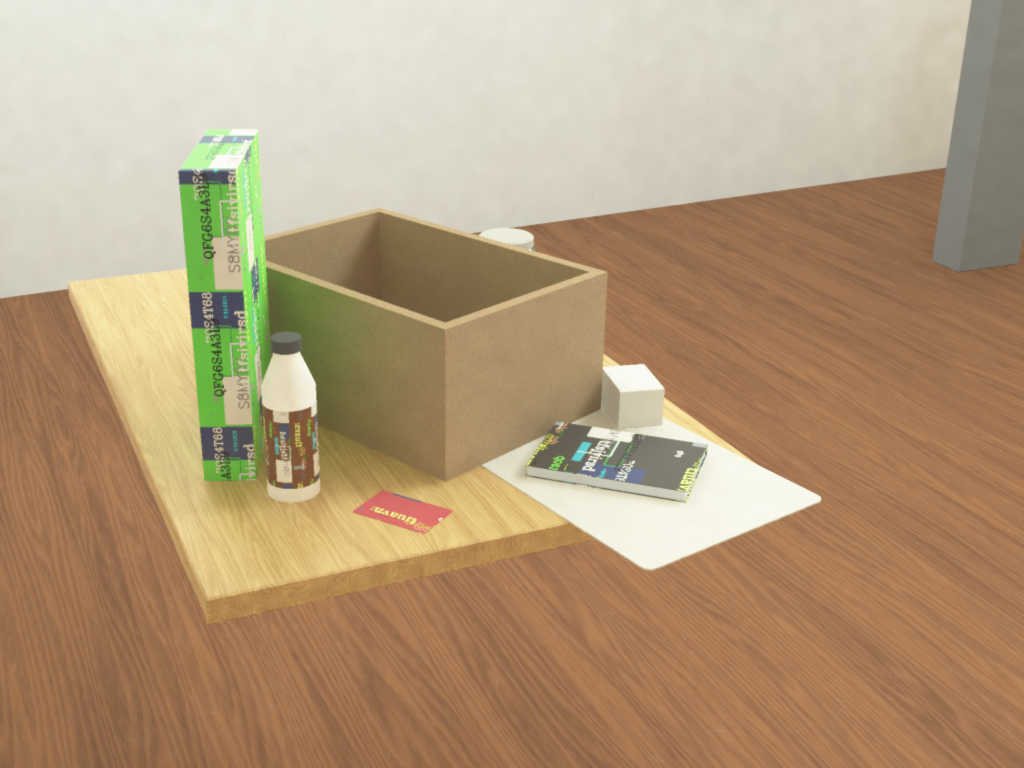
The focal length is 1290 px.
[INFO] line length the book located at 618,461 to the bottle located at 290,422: 1 foot
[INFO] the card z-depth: 4 feet
